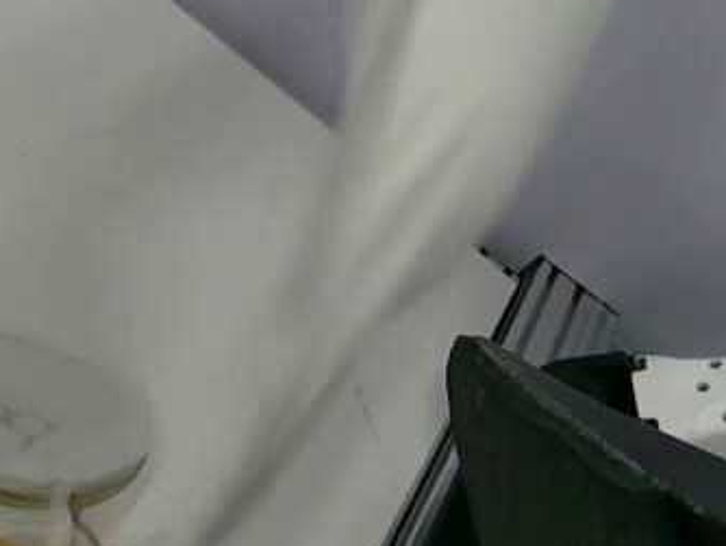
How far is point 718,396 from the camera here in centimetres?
50.8

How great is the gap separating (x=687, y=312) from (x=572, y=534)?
0.78m

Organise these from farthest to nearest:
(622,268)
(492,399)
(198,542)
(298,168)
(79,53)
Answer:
(622,268), (298,168), (79,53), (198,542), (492,399)

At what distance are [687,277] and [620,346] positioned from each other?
0.291ft

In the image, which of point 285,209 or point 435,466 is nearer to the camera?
point 435,466

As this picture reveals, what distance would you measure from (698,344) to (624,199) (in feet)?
0.54

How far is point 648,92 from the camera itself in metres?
0.73

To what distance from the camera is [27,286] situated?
0.53 m

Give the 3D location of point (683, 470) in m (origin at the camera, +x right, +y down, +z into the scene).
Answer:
(0.032, 0.020, 0.093)

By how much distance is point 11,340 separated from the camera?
502 millimetres

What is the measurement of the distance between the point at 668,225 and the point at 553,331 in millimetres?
135

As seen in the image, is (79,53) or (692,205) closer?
(79,53)

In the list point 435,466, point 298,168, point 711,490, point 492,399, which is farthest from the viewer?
point 298,168

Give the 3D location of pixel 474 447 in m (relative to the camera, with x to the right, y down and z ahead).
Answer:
(0.017, 0.027, 0.139)

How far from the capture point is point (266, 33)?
831 mm

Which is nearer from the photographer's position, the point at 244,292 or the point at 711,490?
the point at 711,490

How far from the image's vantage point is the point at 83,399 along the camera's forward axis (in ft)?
1.65

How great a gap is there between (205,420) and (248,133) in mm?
289

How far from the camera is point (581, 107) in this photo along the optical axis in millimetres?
757

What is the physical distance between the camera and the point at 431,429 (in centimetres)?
65.3

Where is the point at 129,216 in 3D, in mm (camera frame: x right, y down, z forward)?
(-173, -42, 613)

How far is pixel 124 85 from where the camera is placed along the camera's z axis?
69.3 centimetres

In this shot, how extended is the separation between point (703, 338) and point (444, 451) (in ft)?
1.07
